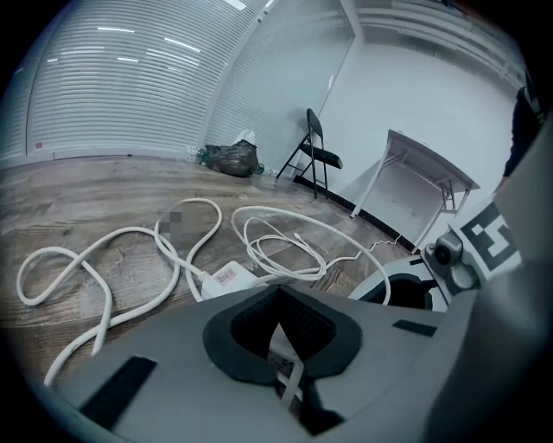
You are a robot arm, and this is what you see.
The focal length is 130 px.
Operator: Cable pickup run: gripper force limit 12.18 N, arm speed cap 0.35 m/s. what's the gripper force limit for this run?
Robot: The gripper force limit is 12.18 N.
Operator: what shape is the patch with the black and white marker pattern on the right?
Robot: It's roughly square.
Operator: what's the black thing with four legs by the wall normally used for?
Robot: It's normally used for sitting on.
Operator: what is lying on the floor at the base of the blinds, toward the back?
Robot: a dark plastic bag
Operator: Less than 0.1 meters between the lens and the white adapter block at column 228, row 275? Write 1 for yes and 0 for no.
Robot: 0
